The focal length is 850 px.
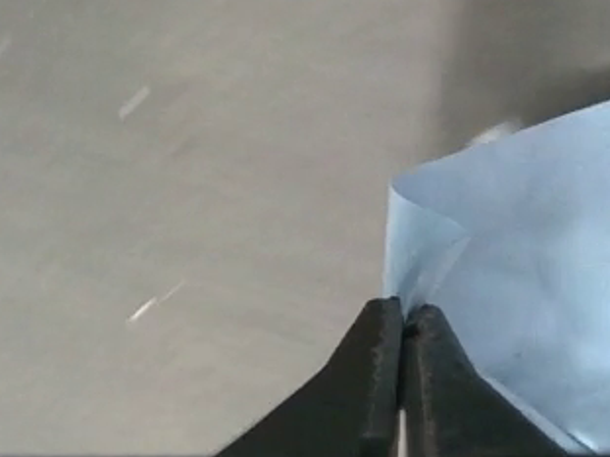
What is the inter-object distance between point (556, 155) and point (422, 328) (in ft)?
0.195

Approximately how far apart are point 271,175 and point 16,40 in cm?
6.6

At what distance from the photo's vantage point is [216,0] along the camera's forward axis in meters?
0.180

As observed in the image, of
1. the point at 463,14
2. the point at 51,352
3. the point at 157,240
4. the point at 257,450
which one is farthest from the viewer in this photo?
the point at 51,352

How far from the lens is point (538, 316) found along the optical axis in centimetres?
17.8

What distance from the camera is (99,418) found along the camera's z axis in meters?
0.251

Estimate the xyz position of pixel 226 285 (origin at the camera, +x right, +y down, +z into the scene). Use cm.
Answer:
(-1.8, 1.4, 21.3)

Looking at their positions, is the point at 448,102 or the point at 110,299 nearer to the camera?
the point at 448,102

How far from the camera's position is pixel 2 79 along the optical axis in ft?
0.682

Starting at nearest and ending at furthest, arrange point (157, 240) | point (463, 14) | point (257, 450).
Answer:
point (257, 450) → point (463, 14) → point (157, 240)

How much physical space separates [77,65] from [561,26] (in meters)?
0.108

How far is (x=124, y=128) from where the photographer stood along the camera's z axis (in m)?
0.202

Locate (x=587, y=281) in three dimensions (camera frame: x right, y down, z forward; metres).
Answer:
(0.059, 0.011, 0.172)

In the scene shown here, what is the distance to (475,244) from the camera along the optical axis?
0.581 ft

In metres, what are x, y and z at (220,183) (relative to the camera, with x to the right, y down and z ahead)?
(-0.019, -0.010, 0.200)

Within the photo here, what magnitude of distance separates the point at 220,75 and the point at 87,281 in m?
0.073

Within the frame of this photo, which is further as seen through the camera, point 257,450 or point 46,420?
point 46,420

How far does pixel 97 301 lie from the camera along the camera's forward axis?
230 millimetres

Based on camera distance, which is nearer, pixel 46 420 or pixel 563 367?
pixel 563 367

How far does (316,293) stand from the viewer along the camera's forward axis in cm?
20.5

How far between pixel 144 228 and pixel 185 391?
0.161 feet

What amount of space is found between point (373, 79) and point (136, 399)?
11.9 cm

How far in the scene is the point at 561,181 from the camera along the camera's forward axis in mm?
167
